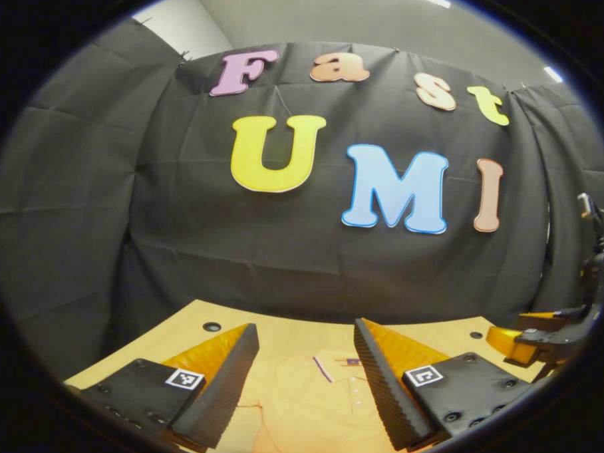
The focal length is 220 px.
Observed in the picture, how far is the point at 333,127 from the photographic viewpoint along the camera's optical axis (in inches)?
28.37

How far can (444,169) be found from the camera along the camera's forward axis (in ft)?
2.10

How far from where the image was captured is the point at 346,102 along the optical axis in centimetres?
70.3

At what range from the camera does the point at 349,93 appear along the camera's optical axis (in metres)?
0.70

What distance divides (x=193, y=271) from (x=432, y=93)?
1.35 m

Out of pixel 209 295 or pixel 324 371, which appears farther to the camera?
pixel 209 295

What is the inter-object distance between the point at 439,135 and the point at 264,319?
1023 millimetres

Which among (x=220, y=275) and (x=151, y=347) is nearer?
(x=151, y=347)

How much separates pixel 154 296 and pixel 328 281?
821mm

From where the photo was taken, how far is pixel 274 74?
0.74 m

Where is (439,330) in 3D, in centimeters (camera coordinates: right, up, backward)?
(48.5, -42.0, -55.1)

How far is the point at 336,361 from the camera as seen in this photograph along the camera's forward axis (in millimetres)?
431

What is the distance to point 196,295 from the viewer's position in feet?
2.53

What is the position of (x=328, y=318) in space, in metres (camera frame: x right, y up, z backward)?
(0.095, -0.385, -0.709)

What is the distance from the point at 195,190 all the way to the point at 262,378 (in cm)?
75.8

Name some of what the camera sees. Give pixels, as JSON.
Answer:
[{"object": "shirt", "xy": [311, 409]}]

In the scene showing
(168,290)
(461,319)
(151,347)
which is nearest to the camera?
(151,347)

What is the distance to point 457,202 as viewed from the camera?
639 millimetres
